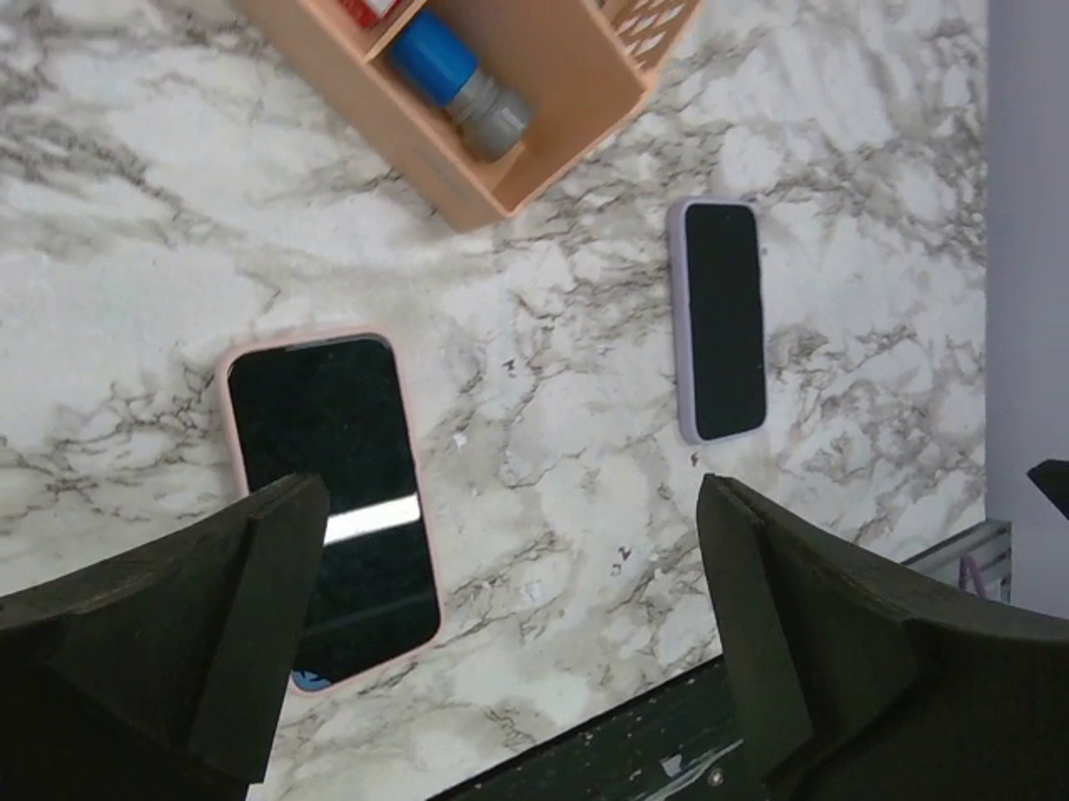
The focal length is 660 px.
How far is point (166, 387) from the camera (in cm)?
24.8
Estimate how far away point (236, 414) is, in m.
0.251
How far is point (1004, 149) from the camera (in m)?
0.660
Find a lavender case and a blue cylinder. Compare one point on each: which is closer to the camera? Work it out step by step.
Lavender case: pixel (724, 317), depth ≈ 41.3 cm
Blue cylinder: pixel (460, 84), depth ≈ 28.2 cm
Depths: 28.2 < 41.3
Closer: blue cylinder
